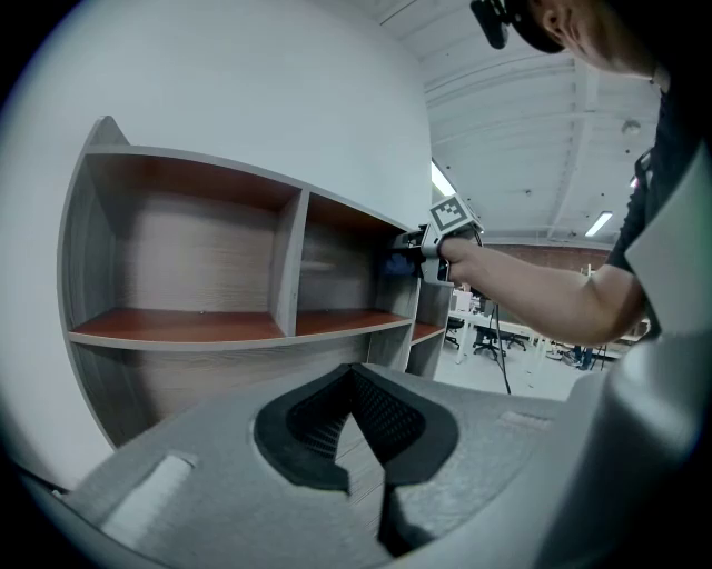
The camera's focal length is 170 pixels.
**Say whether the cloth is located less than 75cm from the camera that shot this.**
yes

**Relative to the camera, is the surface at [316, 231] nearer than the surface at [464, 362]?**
yes

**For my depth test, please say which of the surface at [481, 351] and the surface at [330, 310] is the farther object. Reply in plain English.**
The surface at [481, 351] is further away.

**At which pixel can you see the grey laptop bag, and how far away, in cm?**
I'd need a view that shows the grey laptop bag, and this one doesn't.

